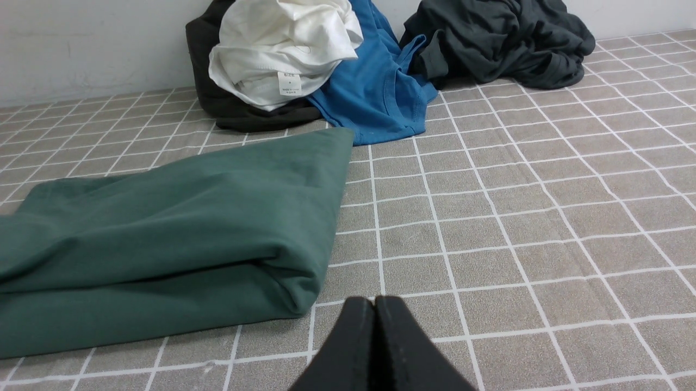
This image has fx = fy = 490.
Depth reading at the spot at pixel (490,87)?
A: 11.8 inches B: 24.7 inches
B: 24.7 inches
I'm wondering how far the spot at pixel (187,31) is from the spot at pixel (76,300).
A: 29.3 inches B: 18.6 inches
B: 18.6 inches
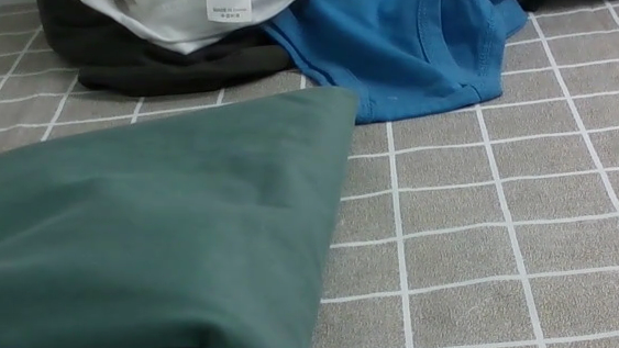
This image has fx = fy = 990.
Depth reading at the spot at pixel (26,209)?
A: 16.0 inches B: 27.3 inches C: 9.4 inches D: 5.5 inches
A: 16.0 inches
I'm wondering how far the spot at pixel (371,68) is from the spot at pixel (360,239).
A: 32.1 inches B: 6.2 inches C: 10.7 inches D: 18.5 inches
B: 6.2 inches
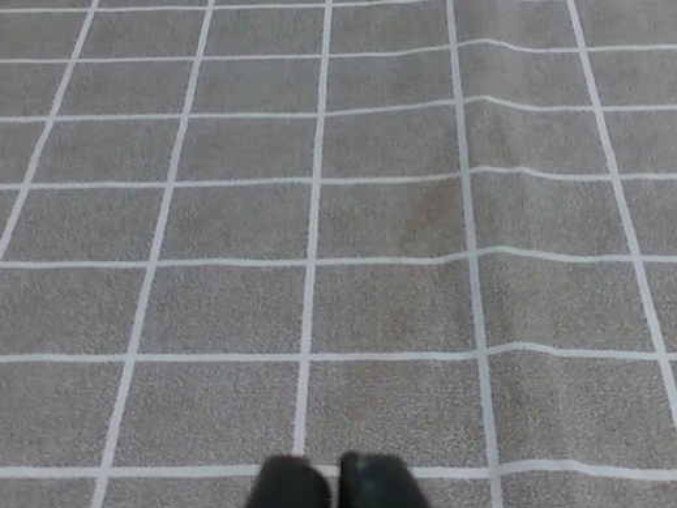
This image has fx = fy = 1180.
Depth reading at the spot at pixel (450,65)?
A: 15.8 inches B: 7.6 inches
A: 15.8 inches
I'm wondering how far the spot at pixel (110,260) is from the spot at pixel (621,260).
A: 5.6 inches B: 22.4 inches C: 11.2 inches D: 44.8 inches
A: 5.6 inches
